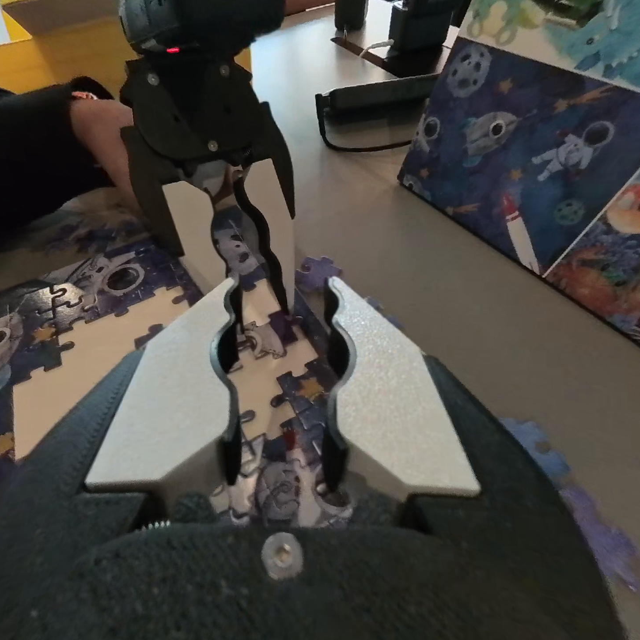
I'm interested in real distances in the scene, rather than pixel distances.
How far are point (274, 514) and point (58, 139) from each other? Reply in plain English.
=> 0.290 metres
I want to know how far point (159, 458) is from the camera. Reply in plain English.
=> Close to 0.065 metres.
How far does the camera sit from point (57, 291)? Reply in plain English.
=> The camera is 0.261 metres from point (57, 291).
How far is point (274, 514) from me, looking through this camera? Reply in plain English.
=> Depth: 0.180 metres.
